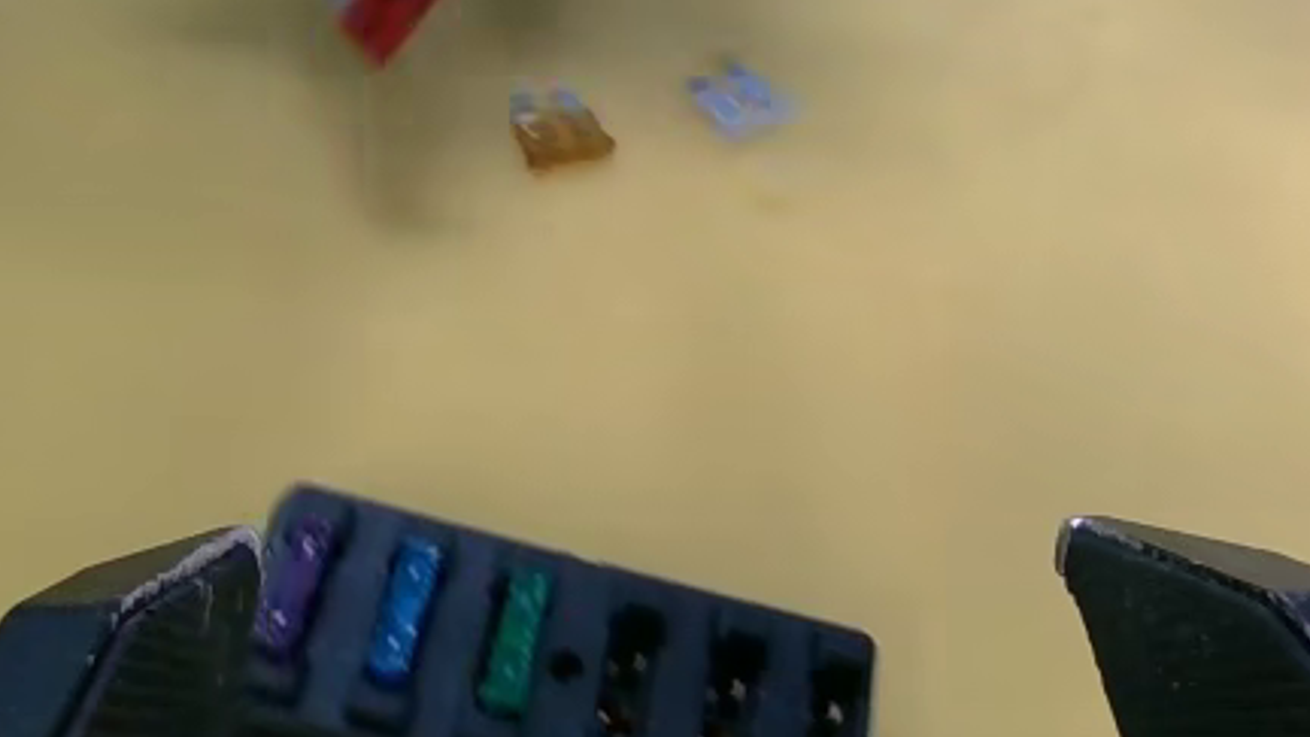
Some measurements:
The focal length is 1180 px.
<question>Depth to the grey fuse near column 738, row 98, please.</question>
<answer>25.8 cm</answer>
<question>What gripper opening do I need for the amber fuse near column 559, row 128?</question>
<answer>1.8 cm</answer>
